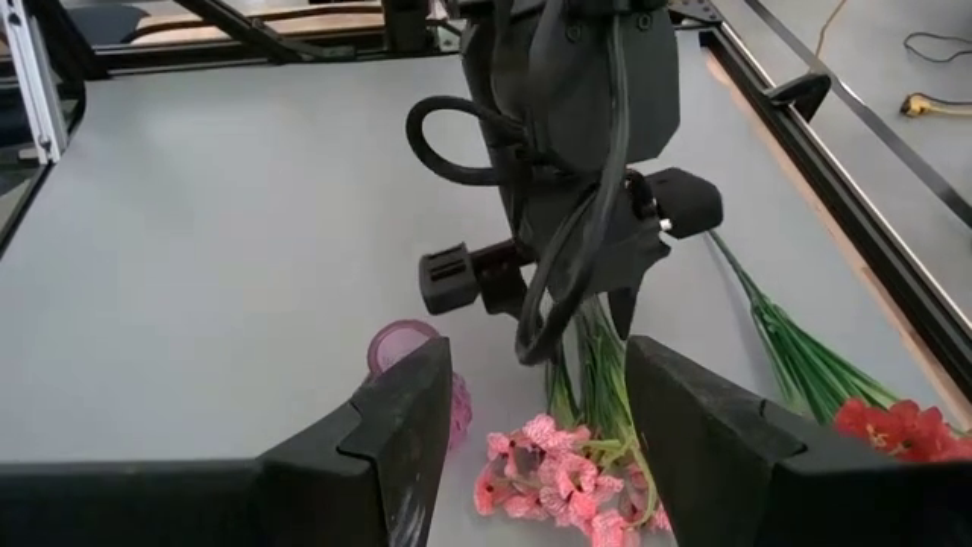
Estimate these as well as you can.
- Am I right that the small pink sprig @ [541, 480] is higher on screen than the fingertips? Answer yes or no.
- No
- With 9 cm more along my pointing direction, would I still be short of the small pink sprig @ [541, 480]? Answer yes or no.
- Yes
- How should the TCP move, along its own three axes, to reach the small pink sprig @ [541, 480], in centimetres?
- Right by 1.7 cm / down by 15.6 cm / forward by 13.0 cm
